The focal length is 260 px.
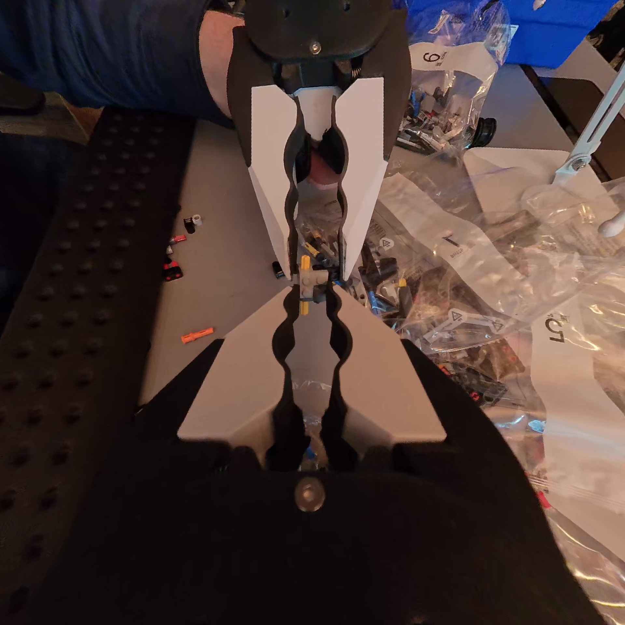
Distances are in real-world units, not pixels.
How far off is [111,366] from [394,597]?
8.14 inches

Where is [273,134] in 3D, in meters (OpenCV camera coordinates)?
(-0.020, -0.094, 0.138)

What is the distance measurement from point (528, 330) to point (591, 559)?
147 mm

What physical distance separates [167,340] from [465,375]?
0.785 feet

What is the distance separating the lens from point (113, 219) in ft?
0.746

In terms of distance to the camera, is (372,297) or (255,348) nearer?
(255,348)

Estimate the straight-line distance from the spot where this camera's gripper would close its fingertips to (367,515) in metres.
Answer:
0.118

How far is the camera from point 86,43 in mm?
240

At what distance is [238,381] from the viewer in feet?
0.253

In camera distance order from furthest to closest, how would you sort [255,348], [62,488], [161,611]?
1. [62,488]
2. [255,348]
3. [161,611]

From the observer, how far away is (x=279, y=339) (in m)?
0.097

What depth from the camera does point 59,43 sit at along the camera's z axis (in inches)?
9.52

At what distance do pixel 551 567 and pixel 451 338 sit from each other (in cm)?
16.8

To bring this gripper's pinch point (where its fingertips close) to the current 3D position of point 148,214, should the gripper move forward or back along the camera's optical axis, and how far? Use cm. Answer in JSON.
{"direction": "forward", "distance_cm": 8.2}

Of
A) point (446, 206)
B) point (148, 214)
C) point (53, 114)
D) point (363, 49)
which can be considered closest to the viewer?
point (363, 49)

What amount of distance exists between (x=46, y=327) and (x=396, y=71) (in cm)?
27.3

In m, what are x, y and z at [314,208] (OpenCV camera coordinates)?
(0.003, -0.111, 0.280)

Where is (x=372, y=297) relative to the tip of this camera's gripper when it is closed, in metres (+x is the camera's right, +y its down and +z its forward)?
(0.048, 0.003, 0.061)

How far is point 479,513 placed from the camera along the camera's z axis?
0.155ft

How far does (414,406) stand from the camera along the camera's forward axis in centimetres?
7.1

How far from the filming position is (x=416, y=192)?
0.277 meters

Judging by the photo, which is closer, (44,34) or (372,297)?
(372,297)

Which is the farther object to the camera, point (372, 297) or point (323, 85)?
point (372, 297)

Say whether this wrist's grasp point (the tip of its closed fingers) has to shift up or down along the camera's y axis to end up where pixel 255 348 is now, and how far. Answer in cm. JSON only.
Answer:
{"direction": "down", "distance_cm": 2.7}

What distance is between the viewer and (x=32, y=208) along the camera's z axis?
0.343 metres

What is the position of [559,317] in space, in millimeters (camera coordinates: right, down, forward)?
(197, 4, 209)

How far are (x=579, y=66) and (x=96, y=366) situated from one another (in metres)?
0.812
